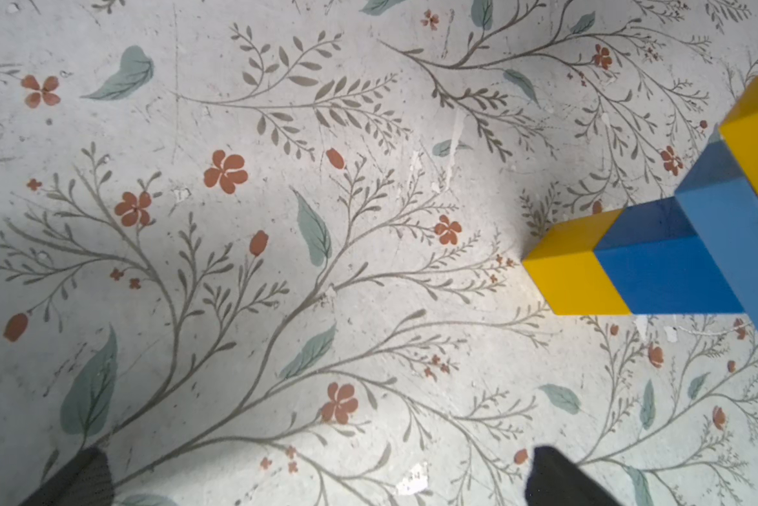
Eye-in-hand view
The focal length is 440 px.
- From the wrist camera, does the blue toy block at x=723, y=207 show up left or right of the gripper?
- Relative to the gripper, the blue toy block at x=723, y=207 is on the right.
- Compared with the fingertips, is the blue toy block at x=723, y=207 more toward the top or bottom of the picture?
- The blue toy block at x=723, y=207 is nearer the top of the picture than the fingertips.
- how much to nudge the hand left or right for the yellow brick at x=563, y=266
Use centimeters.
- Compared with the fingertips, the yellow brick at x=563, y=266 sits off to the side by 11.3 centimeters to the right.
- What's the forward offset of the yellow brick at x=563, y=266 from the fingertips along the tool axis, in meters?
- The fingertips would draw even with the yellow brick at x=563, y=266 after a forward move of 0.107 meters.
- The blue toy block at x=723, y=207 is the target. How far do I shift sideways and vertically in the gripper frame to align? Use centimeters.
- The in-plane displacement from the gripper axis to the blue toy block at x=723, y=207 amounts to 12.8 centimeters to the right and 3.0 centimeters up.
